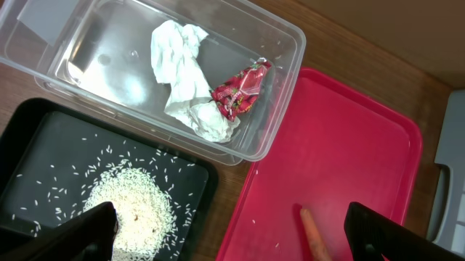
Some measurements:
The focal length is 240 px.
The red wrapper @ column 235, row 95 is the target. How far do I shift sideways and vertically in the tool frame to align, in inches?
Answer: To center the red wrapper @ column 235, row 95 on the tool axis, the gripper moves 0.1in to the right and 1.4in down.
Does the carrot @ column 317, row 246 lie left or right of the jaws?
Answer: Right, no doubt.
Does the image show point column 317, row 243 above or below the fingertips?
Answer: Point column 317, row 243 appears below the fingertips in the image.
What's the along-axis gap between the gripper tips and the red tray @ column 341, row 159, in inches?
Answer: Close to 11.0in.
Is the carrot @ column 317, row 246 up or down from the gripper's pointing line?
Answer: In the gripper frame, the vertical direction toward the carrot @ column 317, row 246 is down.
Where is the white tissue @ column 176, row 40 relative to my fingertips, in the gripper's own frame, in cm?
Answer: Go 8.0cm to the left, 4.1cm up and 28.6cm forward.
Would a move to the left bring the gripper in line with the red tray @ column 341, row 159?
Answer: no
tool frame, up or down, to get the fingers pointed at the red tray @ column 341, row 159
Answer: For pointing at the red tray @ column 341, row 159, the required vertical shift in the gripper frame is down.
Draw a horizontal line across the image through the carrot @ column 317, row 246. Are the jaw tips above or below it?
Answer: In the image, the jaw tips are above the carrot @ column 317, row 246.
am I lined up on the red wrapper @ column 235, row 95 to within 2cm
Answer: no
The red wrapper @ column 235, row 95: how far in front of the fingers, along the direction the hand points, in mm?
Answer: 271mm forward.
